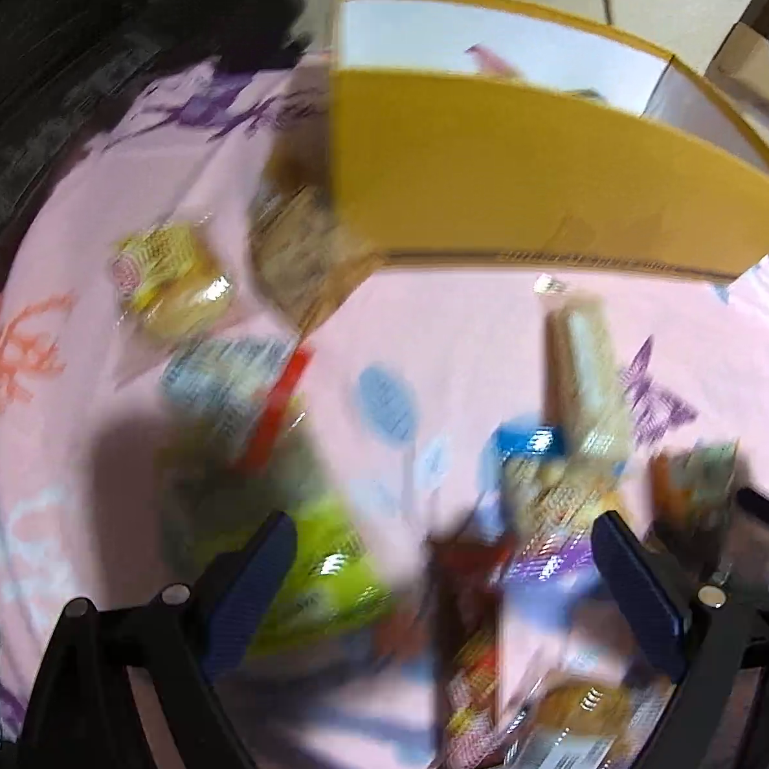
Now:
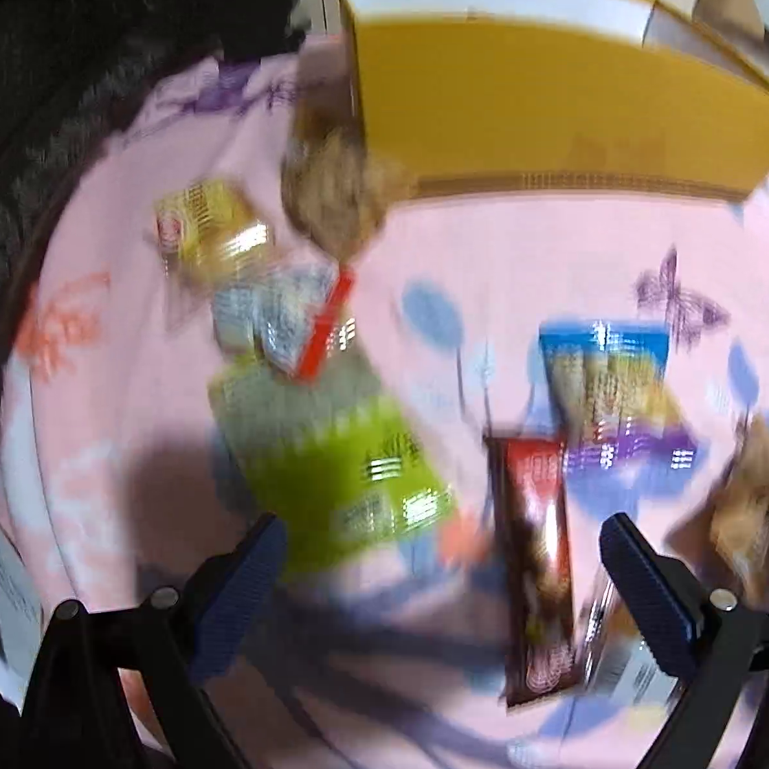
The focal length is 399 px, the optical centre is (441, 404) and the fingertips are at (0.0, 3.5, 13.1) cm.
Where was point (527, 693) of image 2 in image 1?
out of view
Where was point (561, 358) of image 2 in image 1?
[516, 464]
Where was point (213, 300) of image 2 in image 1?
[165, 364]
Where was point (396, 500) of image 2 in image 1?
[333, 597]
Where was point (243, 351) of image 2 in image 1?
[193, 425]
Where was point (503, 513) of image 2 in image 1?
[439, 614]
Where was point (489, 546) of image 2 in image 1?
[424, 641]
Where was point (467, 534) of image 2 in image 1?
[402, 630]
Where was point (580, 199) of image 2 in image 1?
[559, 276]
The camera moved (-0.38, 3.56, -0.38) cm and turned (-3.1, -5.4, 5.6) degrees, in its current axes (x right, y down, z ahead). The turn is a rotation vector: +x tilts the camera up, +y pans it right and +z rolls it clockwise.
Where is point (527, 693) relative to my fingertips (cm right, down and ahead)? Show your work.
Same point in image 1: out of view, so can't triangulate
Depth by eye ≈ 13.7 cm
Right of the camera ≈ 3.8 cm
Down from the camera ≈ 12.6 cm
From the fingertips = (right, down, depth) − fingertips = (3.8, 12.6, 13.7) − (0.0, 3.5, 13.1) = (3.8, 9.1, 0.6) cm
Between the fingers? no
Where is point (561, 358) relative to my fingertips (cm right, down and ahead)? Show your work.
Same point in image 1: (516, 464)
Lens distortion: small
Without the rotation = (516, 464) rotated by (3.1, 5.4, -5.6) degrees = (560, 434)
Parallax in y = 434 − 358 = 76 px
Pixels from centre = 434 − 404 = 30 px
Depth = (focal length × move down − pixels from centre × move ahead) ÷ parallax = (399 × 3.56 − 30 × (-0.38)) ÷ 76 = (1420.44 − (-11.4)) ÷ 76 = 1431.84 ÷ 76 = 18.8 cm
Right of the camera ≈ 5.9 cm
Down from the camera ≈ -2.2 cm
From the fingertips = (right, down, depth) − fingertips = (5.9, -2.2, 18.8) − (0.0, 3.5, 13.1) = (5.9, -5.7, 5.7) cm
Between the fingers? no
